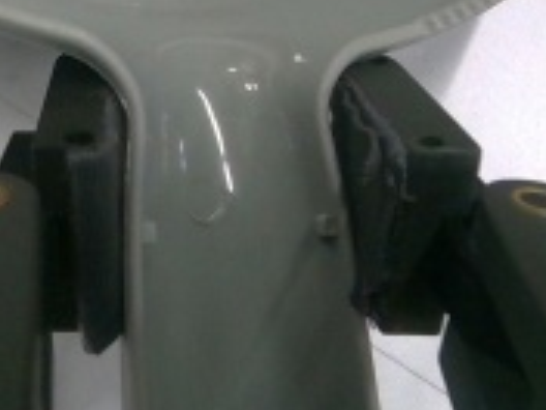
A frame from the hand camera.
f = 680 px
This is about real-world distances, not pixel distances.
Q: The spot at pixel column 128, row 327 and the spot at pixel column 504, row 104: distance?
A: 10.4 centimetres.
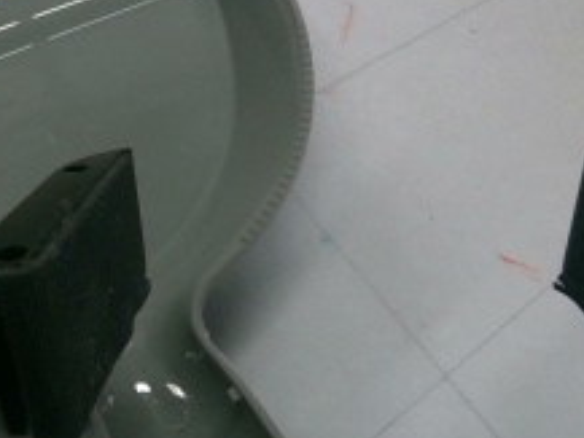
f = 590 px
Q: The spot at pixel column 103, row 208 and the spot at pixel column 39, row 36: distance?
A: 12.5 centimetres.
